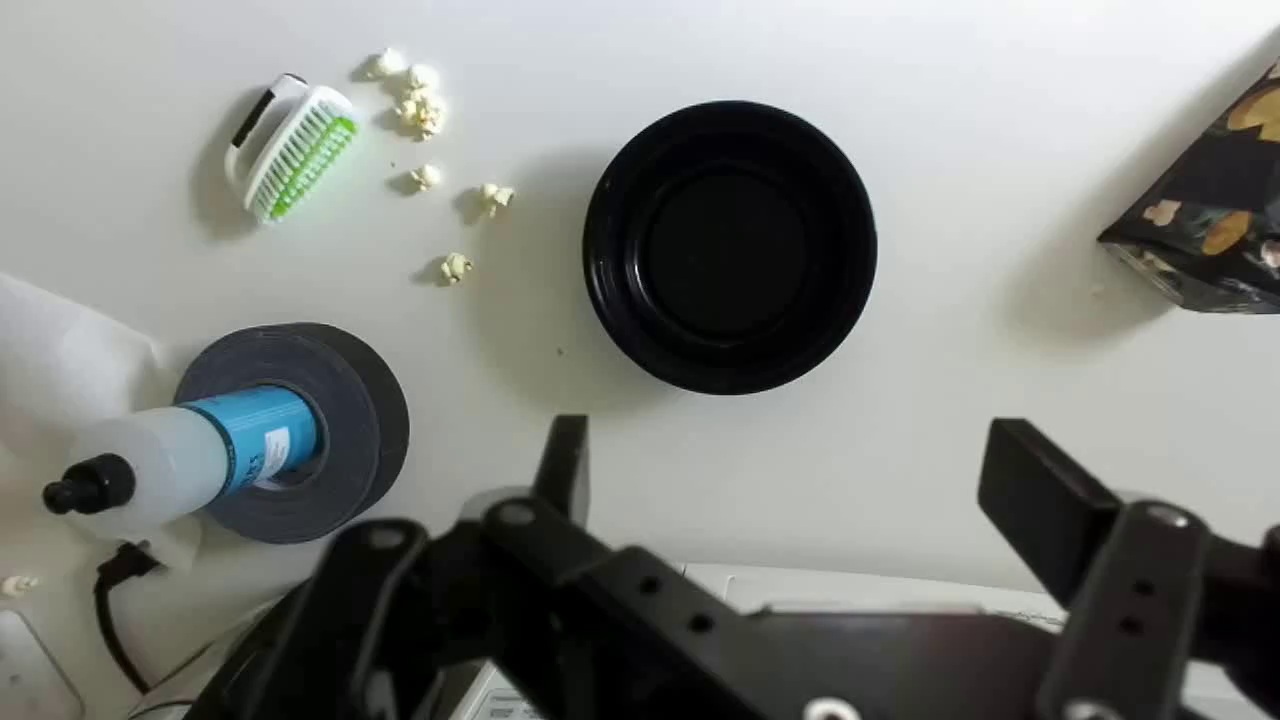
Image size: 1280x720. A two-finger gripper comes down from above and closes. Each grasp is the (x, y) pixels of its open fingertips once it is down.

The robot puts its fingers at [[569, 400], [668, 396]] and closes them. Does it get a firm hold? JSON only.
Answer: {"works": false, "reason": "misses"}

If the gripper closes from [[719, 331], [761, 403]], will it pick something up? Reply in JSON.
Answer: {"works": true}

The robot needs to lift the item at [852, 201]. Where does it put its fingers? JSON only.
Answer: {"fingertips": [[568, 295], [668, 296]]}

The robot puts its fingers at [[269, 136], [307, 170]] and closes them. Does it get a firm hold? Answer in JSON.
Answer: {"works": false, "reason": "too_narrow"}

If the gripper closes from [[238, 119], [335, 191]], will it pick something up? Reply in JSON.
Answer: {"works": true}

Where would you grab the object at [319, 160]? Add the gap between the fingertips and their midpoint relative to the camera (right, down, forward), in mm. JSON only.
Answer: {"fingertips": [[246, 105], [340, 187]], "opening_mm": 88, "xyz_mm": [-250, -155, 523]}

